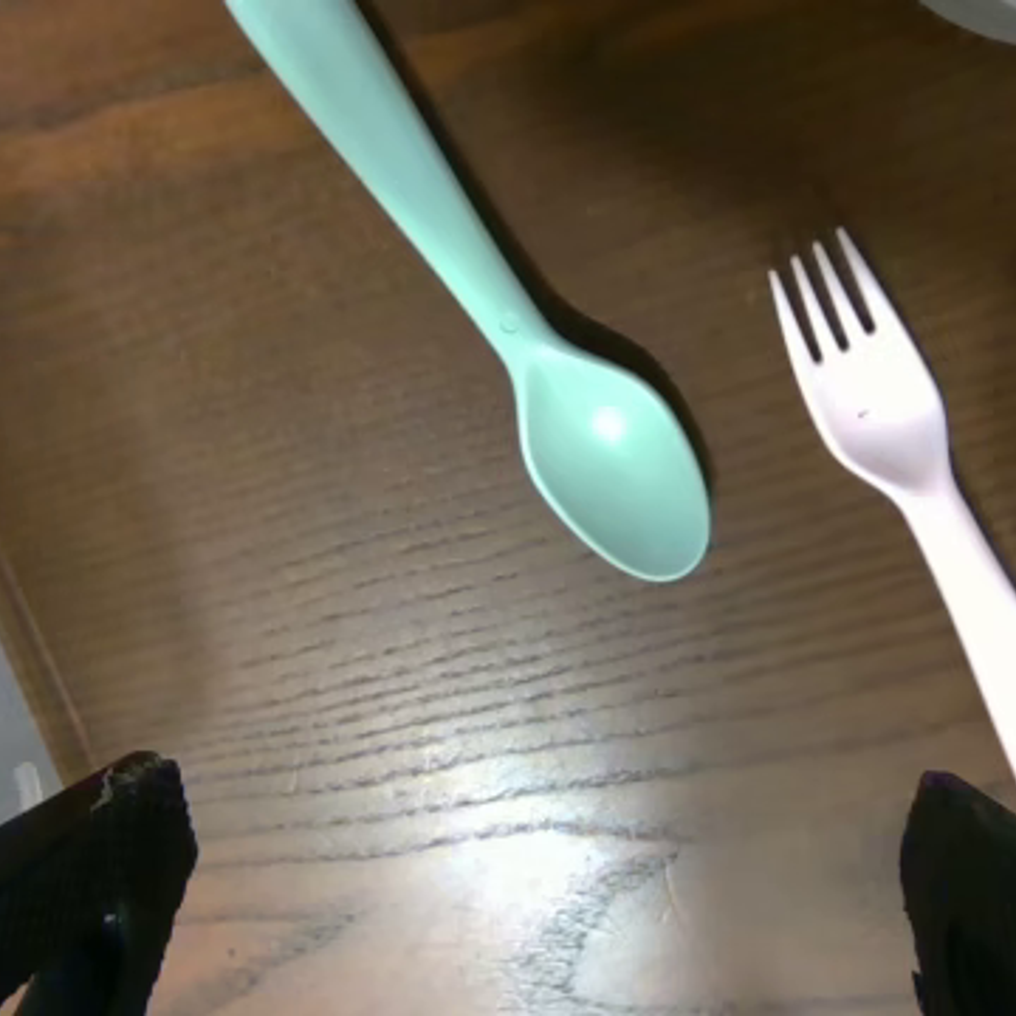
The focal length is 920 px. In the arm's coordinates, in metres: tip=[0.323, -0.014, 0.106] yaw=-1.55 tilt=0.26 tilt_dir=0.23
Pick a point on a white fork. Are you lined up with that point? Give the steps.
White fork: pixel (865, 379)
Spot straight below the gripper: (563, 568)
Offset right in the picture ~ 0.064 m
Offset up in the picture ~ 0.044 m
Picture right, in the arm's axes = (cos(yaw), sin(yaw)) = (cos(-1.55), sin(-1.55)) = (0.021, -1.000)
Picture up, in the arm's axes = (-sin(yaw), cos(yaw)) = (1.000, 0.021)
Move = offset right * picture right + offset up * picture up = 0.064 * (0.021, -1.000) + 0.044 * (1.000, 0.021) = (0.045, -0.063) m
Target = tip + move = (0.323, -0.014) + (0.045, -0.063) = (0.368, -0.077) m
Length of the move = sqrt(0.045**2 + (-0.063)**2) = 0.077 m
Lined up (within 0.02 m)? 0.077 >= 0.02, so no
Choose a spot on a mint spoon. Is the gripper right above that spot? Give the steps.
Mint spoon: pixel (608, 450)
Spot straight below the gripper: (563, 568)
Offset right in the picture ~ 0.010 m
Offset up in the picture ~ 0.028 m
Picture right, in the arm's axes = (cos(yaw), sin(yaw)) = (cos(-1.55), sin(-1.55)) = (0.021, -1.000)
Picture up, in the arm's axes = (-sin(yaw), cos(yaw)) = (1.000, 0.021)
Move = offset right * picture right + offset up * picture up = 0.010 * (0.021, -1.000) + 0.028 * (1.000, 0.021) = (0.028, -0.009) m
Target = tip + move = (0.323, -0.014) + (0.028, -0.009) = (0.351, -0.023) m
Length of the move = sqrt(0.028**2 + (-0.009)**2) = 0.029 m
Lined up (within 0.02 m)? 0.029 >= 0.02, so no
